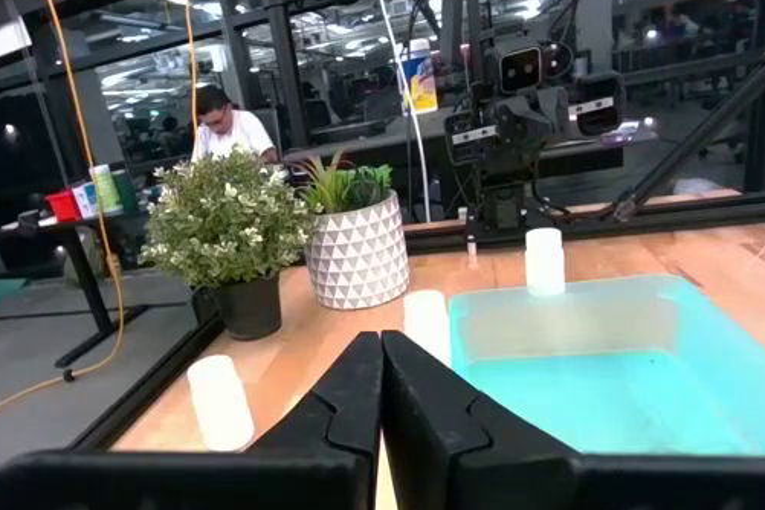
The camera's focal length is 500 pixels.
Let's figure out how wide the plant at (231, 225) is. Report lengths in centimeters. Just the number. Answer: 17.4
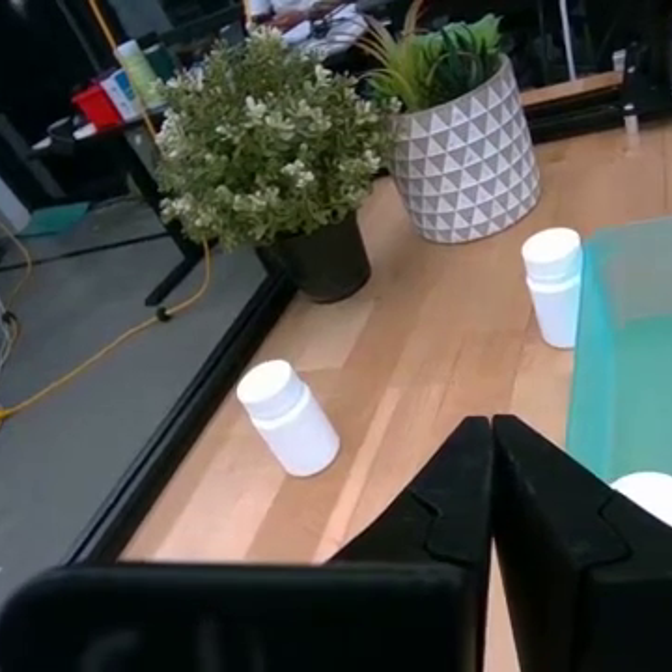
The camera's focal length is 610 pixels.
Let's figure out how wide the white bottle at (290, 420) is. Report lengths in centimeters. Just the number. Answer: 4.0
